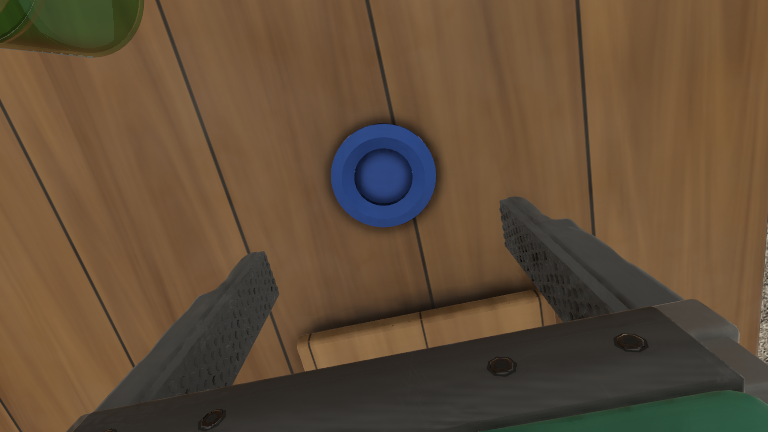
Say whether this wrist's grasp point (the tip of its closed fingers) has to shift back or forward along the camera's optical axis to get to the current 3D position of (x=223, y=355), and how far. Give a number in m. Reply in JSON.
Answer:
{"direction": "back", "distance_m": 0.055}

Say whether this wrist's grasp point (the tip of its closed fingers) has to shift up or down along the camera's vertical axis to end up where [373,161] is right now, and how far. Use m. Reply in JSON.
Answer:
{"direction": "up", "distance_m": 0.051}

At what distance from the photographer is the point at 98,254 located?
0.281m

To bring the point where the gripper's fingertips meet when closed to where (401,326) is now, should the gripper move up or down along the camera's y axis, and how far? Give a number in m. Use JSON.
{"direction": "down", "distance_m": 0.060}

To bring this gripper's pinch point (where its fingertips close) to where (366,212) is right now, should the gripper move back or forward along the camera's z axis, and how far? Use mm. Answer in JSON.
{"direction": "forward", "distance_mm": 73}

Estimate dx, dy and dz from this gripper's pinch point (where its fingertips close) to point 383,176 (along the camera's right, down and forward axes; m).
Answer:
(-0.001, -0.042, 0.075)

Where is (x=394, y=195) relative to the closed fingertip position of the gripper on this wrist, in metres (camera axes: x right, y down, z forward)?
(0.007, -0.029, 0.079)

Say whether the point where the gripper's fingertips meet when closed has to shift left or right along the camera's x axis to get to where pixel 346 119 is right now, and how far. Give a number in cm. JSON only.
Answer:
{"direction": "left", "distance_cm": 2.4}

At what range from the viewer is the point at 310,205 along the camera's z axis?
26.9 centimetres

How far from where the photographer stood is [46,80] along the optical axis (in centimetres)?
24.5

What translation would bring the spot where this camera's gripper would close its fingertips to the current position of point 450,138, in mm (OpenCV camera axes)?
(43, -66, 70)

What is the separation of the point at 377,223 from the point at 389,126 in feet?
0.209

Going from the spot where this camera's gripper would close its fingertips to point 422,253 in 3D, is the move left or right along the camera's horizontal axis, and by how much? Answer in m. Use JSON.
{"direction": "right", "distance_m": 0.027}

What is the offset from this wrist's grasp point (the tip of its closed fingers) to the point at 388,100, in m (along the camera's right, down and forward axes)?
(0.002, -0.088, 0.063)

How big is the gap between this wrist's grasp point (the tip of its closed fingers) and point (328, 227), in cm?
9.7

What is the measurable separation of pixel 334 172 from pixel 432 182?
6.3cm

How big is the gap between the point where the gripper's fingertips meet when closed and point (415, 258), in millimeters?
99

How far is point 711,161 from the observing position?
0.259 m

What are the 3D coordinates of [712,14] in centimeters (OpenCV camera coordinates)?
(19.4, -11.9, 23.2)

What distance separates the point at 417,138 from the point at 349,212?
0.065 meters
